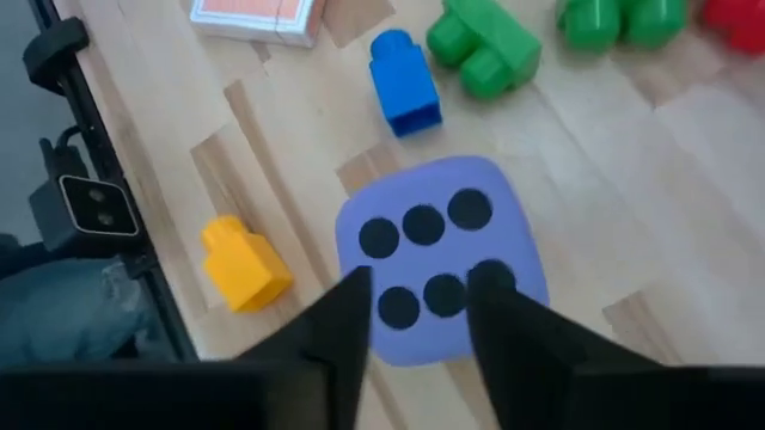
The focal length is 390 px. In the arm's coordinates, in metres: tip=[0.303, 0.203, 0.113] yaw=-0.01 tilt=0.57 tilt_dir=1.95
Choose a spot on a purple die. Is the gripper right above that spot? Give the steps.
Purple die: at (440, 256)
Spot straight below the gripper: (436, 281)
Gap right in the picture ≈ 0.002 m
Gap up in the picture ≈ 0.010 m
Picture right, in the arm's axes = (cos(yaw), sin(yaw)) = (cos(-0.01), sin(-0.01)) = (1.000, -0.010)
Picture up, in the arm's axes = (-sin(yaw), cos(yaw)) = (0.010, 1.000)
Move = gap right · picture right + gap up · picture up = 0.002 · (1.000, -0.010) + 0.010 · (0.010, 1.000) = (0.002, 0.010) m
New position = tip + move = (0.303, 0.203) + (0.002, 0.010) = (0.305, 0.213) m
Distance to move = √(0.002² + 0.010²) = 0.010 m
Lined up (within 0.02 m)? 0.010 < 0.02, so yes
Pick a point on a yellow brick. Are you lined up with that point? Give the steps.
Yellow brick: at (243, 263)
Spot straight below the gripper: (436, 281)
Gap right in the picture ≈ -0.115 m
Gap up in the picture ≈ 0.009 m
Picture right, in the arm's axes = (cos(yaw), sin(yaw)) = (cos(-0.01), sin(-0.01)) = (1.000, -0.010)
Picture up, in the arm's axes = (-sin(yaw), cos(yaw)) = (0.010, 1.000)
Move = gap right · picture right + gap up · picture up = -0.115 · (1.000, -0.010) + 0.009 · (0.010, 1.000) = (-0.115, 0.010) m
New position = tip + move = (0.303, 0.203) + (-0.115, 0.010) = (0.188, 0.213) m
Distance to move = √((-0.115)² + 0.010²) = 0.115 m
Lined up (within 0.02 m)? 0.115 ≥ 0.02, so no
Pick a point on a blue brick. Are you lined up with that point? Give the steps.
Blue brick: at (404, 86)
Spot straight below the gripper: (436, 281)
Gap right in the picture ≈ -0.021 m
Gap up in the picture ≈ 0.108 m
Picture right, in the arm's axes = (cos(yaw), sin(yaw)) = (cos(-0.01), sin(-0.01)) = (1.000, -0.010)
Picture up, in the arm's axes = (-sin(yaw), cos(yaw)) = (0.010, 1.000)
Move = gap right · picture right + gap up · picture up = -0.021 · (1.000, -0.010) + 0.108 · (0.010, 1.000) = (-0.020, 0.108) m
New position = tip + move = (0.303, 0.203) + (-0.020, 0.108) = (0.283, 0.311) m
Distance to move = √((-0.020)² + 0.108²) = 0.110 m
Lined up (within 0.02 m)? 0.110 ≥ 0.02, so no
